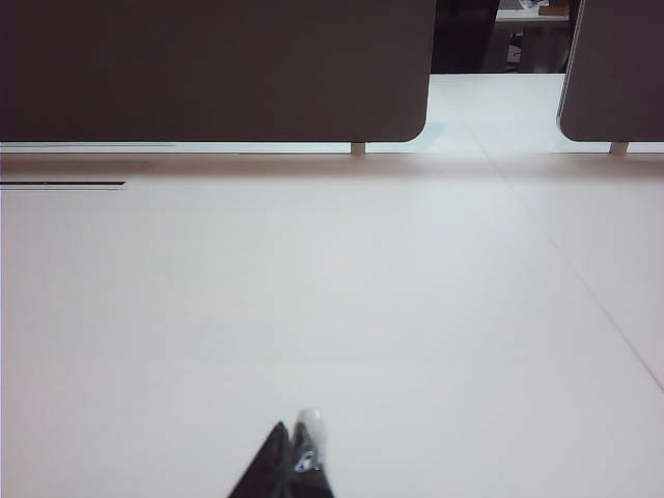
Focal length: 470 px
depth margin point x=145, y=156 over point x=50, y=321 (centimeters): 37.4
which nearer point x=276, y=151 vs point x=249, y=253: point x=249, y=253
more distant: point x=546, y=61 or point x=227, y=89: point x=546, y=61
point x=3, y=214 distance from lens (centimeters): 56.5
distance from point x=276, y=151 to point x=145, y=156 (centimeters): 20.7
